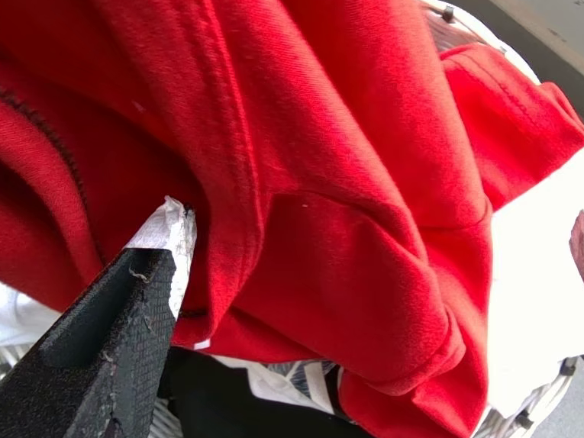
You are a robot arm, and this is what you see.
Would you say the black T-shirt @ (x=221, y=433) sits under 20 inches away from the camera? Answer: Yes.
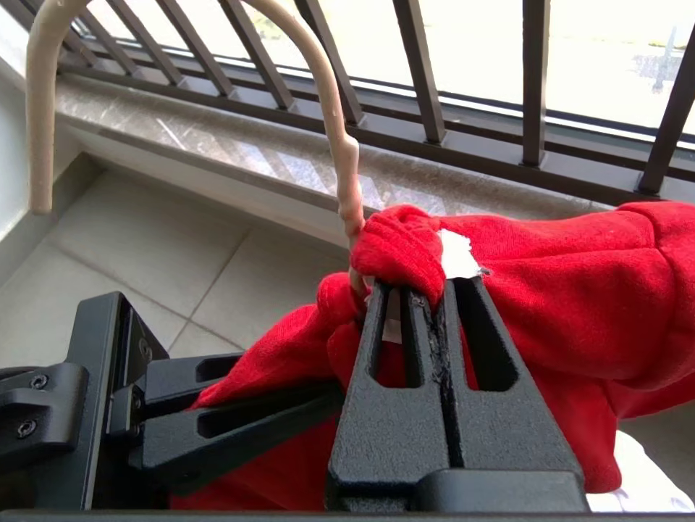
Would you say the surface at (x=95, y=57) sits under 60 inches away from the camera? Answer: Yes.
